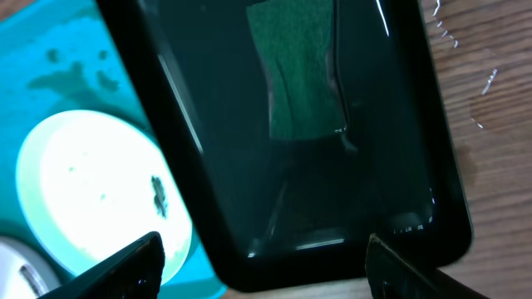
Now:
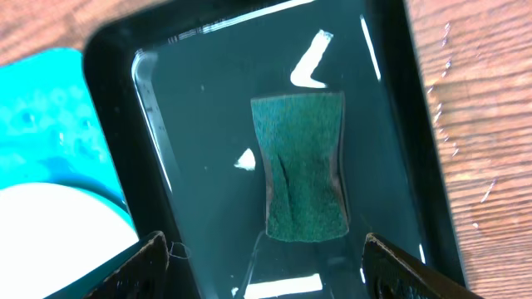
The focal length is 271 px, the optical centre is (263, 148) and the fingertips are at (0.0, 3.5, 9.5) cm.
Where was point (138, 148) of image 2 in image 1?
[155, 80]
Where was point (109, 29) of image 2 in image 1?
out of view
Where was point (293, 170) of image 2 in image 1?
[289, 71]
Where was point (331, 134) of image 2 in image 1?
[323, 32]
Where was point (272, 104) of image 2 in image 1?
[265, 7]
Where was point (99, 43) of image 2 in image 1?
out of view
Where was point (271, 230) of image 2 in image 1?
[274, 132]
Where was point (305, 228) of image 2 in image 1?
[305, 127]
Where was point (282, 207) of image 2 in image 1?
[282, 109]
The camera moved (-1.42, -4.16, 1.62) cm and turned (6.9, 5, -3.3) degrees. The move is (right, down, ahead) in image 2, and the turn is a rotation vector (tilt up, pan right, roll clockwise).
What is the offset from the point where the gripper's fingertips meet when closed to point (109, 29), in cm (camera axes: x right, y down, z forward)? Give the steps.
Same point in image 1: out of view, so can't triangulate
Depth by eye ≈ 16.1 cm
Right of the camera ≈ -9.3 cm
Down from the camera ≈ -7.2 cm
From the fingertips = (right, down, depth) − fingertips = (-9.3, -7.2, 16.1) − (0.0, 3.5, 9.5) = (-9.3, -10.7, 6.6) cm
Would the fingertips close on that exact spot? no
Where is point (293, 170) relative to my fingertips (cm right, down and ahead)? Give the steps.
Same point in image 1: (289, 71)
Lens distortion: small
Without the rotation = (289, 71) rotated by (-6.9, -5, 3.3) degrees = (268, 106)
Disparity in y = 106 − 170 = -64 px
Pixels from centre = 106 − 148 = -42 px
Depth = (focal length × move down − pixels from centre × move ahead) / disparity = (271 × (-4.16) − (-42) × 1.62) / (-64) = (-1127.36 − (-68.04)) / (-64) = -1059.32 / (-64) = 16.6 cm
Right of the camera = (x − centre x) × depth / focal length = (293 − 263) × 16.6 / 271 = 1.8 cm
Down from the camera = (y − centre y) × depth / focal length = (170 − 148) × 16.6 / 271 = 1.3 cm
From the fingertips = (right, down, depth) − fingertips = (1.8, 1.3, 16.6) − (0.0, 3.5, 9.5) = (1.8, -2.2, 7.1) cm
Would the fingertips close on that exact spot? no
